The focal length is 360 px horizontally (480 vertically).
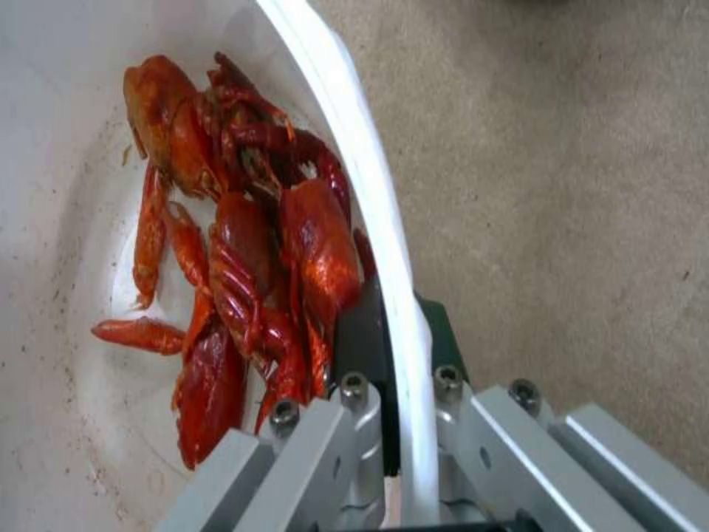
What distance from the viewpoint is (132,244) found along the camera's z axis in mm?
188

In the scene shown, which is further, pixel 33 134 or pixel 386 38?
pixel 386 38

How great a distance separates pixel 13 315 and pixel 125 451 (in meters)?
0.073

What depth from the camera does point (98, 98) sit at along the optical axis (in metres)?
0.168

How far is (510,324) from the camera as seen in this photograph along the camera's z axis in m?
0.719

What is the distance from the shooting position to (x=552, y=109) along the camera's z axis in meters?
0.645

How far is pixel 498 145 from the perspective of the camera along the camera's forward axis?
695mm

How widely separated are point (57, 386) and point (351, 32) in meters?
0.775

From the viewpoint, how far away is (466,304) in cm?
75.6

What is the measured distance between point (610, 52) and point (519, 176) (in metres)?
0.199

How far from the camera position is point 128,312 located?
0.189 metres

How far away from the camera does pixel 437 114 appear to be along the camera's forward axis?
744 millimetres

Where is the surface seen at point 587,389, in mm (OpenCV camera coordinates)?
(430, 165, 673)

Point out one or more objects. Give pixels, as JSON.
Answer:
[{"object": "bowl", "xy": [166, 287]}]

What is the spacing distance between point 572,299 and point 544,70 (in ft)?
1.035

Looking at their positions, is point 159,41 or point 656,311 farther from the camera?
point 656,311

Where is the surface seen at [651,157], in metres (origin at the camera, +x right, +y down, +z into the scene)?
(0.474, -0.138, 0.579)
